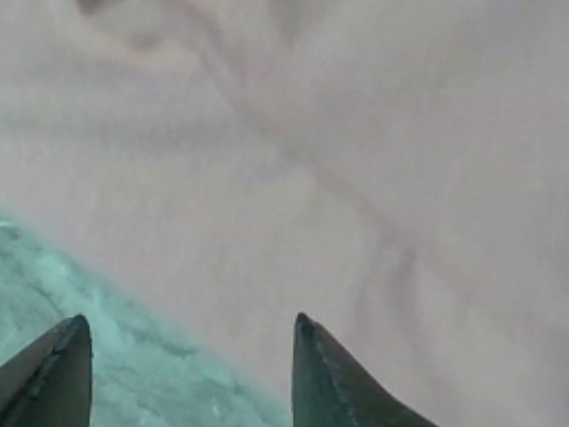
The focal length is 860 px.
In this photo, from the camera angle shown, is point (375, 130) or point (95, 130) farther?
point (95, 130)

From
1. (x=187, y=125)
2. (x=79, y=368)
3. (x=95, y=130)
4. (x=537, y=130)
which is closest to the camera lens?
(x=79, y=368)

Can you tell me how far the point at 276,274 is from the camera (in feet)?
0.885

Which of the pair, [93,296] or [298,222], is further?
[93,296]

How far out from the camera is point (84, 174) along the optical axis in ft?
1.002

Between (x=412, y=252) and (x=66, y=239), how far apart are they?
135mm

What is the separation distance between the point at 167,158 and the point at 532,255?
4.70 inches

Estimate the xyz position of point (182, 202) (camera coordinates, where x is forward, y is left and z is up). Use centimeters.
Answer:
(28.1, 3.4, 0.4)

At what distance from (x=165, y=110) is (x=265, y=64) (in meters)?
0.041

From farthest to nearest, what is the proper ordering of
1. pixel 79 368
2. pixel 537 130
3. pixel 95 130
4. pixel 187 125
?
pixel 95 130 > pixel 187 125 > pixel 537 130 > pixel 79 368

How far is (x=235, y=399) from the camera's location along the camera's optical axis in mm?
283

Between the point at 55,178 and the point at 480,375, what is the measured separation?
168 mm

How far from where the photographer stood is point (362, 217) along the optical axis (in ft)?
0.838

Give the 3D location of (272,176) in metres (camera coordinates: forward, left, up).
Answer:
(0.267, 0.004, 0.011)

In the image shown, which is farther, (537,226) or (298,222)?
(298,222)

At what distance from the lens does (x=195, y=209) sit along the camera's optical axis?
0.915 ft

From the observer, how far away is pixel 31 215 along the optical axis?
325mm

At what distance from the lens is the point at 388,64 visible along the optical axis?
245 mm

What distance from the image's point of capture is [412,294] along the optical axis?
0.249 meters

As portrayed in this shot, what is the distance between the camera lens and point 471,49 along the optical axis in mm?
236

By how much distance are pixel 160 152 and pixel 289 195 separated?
4.9cm

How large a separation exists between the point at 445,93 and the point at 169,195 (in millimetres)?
96

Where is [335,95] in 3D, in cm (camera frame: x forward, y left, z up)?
(25.3, -1.4, 3.4)
